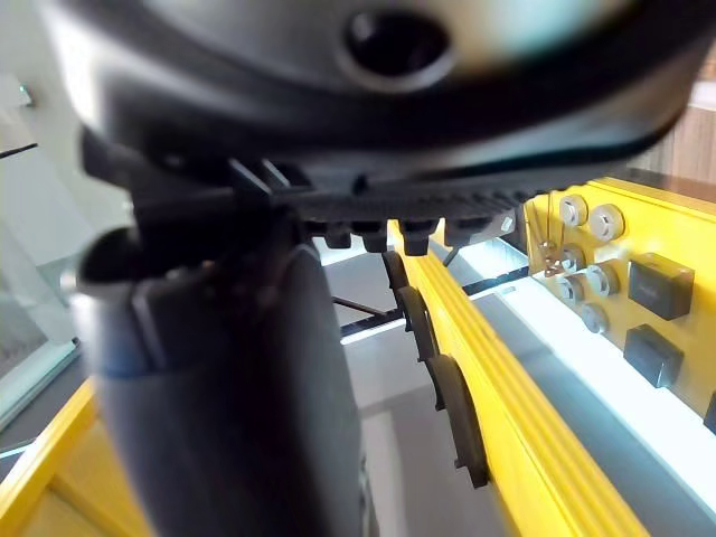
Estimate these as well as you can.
Report the depth value at the surface at column 284, row 194. Use a full sentence.
=> From the lens, the surface at column 284, row 194 is about 6.1 cm away.
For this photo, is the surface at column 540, row 168 or the surface at column 363, row 512 closer to the camera? Use a full sentence.
=> In the depth comparison of the surface at column 540, row 168 and the surface at column 363, row 512, the closer one is the surface at column 540, row 168.
Work out which of the surface at column 344, row 380 and the surface at column 171, row 361 is closer to the camera. Use a full sentence.
=> Between the surface at column 171, row 361 and the surface at column 344, row 380, the nearer to the camera turns out to be the surface at column 171, row 361.
How far off is the surface at column 207, row 317 from whoever took this picture? Use a full sentence.
=> In camera coordinates, the surface at column 207, row 317 has a depth of 4.6 cm.
